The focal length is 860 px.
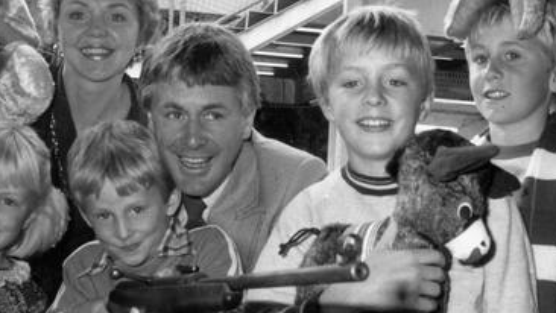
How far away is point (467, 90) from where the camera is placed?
11.3 meters

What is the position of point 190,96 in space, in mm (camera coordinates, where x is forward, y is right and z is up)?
(2186, -221, 153)

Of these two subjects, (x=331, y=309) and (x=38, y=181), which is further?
(x=38, y=181)

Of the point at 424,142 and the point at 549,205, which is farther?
the point at 549,205

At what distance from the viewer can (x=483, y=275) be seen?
64.9 inches

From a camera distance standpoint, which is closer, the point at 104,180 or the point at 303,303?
the point at 303,303

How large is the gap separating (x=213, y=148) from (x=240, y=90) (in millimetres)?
180

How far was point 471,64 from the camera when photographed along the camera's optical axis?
86.2 inches

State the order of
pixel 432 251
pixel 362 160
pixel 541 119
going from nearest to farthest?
pixel 432 251 → pixel 362 160 → pixel 541 119

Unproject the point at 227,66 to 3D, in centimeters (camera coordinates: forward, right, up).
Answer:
(222, -13, 23)

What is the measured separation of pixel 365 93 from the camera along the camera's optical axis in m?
1.78

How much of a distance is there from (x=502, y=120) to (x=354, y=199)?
0.57 metres

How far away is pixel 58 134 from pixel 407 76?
1.05 metres

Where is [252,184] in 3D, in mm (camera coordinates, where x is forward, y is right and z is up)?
(2261, -65, -74)

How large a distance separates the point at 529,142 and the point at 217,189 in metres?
0.81

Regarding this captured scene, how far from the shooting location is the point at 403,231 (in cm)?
151

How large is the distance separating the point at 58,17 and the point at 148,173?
27.6 inches

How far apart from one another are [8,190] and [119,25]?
0.68m

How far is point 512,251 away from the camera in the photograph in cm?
166

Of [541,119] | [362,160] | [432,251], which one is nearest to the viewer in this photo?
[432,251]

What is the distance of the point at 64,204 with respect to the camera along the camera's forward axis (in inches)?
84.9

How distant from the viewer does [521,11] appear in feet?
6.60

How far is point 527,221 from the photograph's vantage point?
6.43 ft
